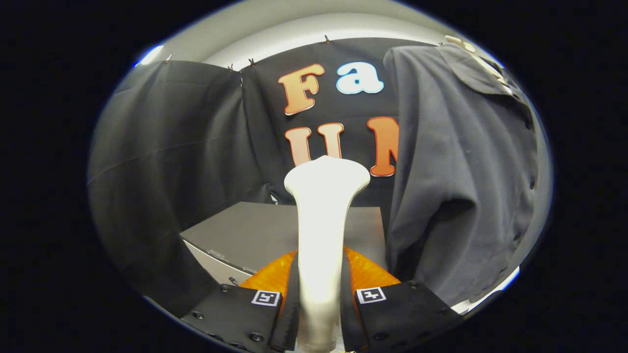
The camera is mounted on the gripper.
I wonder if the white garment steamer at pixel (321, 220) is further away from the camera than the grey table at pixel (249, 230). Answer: No
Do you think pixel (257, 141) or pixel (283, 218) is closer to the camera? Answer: pixel (283, 218)
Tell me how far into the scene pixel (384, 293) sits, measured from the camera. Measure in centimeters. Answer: 5.7
